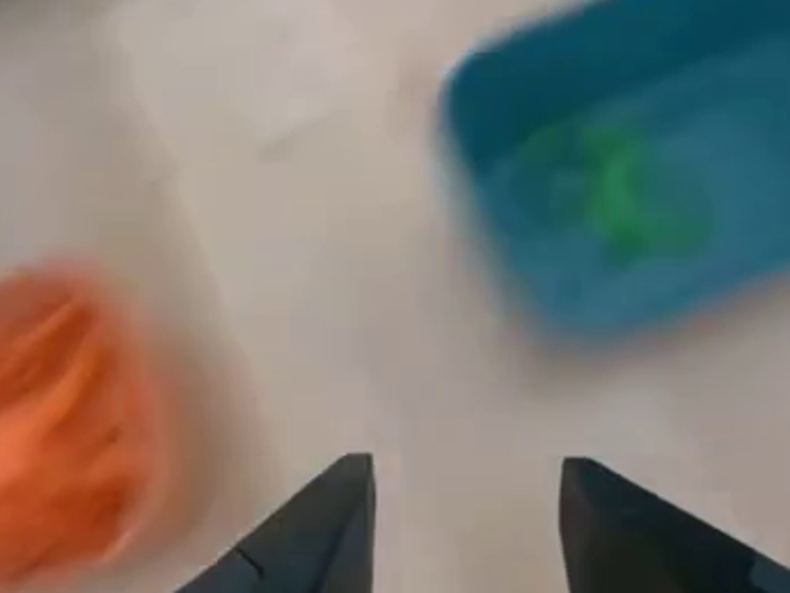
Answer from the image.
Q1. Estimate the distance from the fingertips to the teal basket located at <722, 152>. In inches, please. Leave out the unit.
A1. 8.6

